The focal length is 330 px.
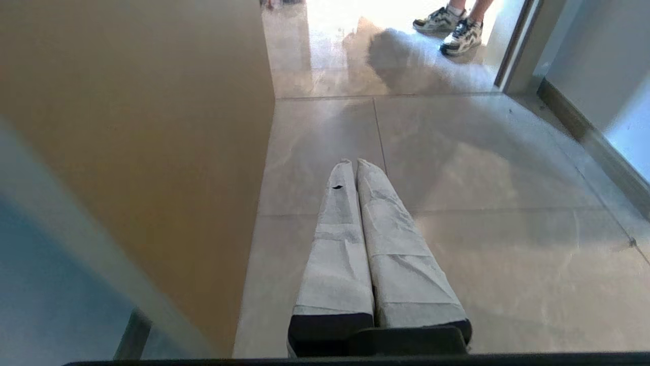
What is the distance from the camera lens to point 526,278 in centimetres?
79.7

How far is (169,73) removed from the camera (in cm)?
46.1

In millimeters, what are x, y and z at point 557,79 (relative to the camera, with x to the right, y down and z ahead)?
(871, -409, 1239)

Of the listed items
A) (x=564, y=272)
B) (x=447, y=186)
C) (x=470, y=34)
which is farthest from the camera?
(x=470, y=34)

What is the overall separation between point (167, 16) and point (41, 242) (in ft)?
1.244

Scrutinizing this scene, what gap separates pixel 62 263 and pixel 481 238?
35.73 inches

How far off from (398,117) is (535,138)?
0.484 metres

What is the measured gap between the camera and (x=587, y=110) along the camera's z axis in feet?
3.620

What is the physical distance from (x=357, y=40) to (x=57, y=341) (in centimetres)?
171.8

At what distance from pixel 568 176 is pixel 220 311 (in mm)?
1073

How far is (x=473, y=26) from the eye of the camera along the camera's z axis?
1595mm

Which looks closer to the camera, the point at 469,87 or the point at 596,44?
the point at 596,44

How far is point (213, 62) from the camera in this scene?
0.640m

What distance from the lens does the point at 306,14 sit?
2.049 m

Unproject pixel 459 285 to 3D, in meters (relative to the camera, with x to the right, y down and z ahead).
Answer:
(0.319, 0.233, 0.790)

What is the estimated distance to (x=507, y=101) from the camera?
132.9 cm

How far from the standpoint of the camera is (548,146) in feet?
3.705

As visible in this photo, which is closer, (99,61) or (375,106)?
(99,61)

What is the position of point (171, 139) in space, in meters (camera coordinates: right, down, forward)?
(-0.216, -0.068, 0.461)

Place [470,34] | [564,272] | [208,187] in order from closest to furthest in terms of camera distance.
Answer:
[208,187], [564,272], [470,34]

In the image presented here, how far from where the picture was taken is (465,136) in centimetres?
117.8

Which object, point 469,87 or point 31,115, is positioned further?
point 469,87

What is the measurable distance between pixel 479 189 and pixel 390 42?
3.521 ft
